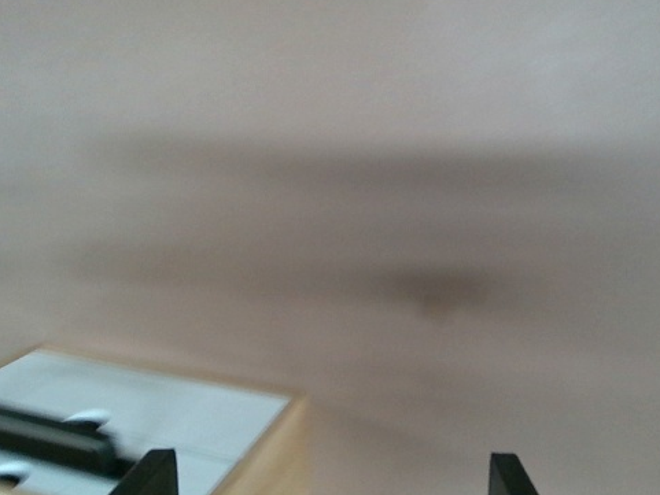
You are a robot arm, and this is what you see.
Q1. Estimate the camera's range to point (37, 215). Answer in inches.
A1. 23.4 in

Q2. What's the depth to point (261, 61), in inches?
A2. 18.2 in

Q3. What's the 3D distance point (531, 250) to point (37, 215), in inches?
A3. 20.0 in

Q4. Tell me how far into the scene point (72, 358) sits, measured from the camera. Answer in inches.
A4. 24.6 in

Q5. How far does point (47, 462) lie from the point of view of this shot, in inches?
A5. 17.8 in

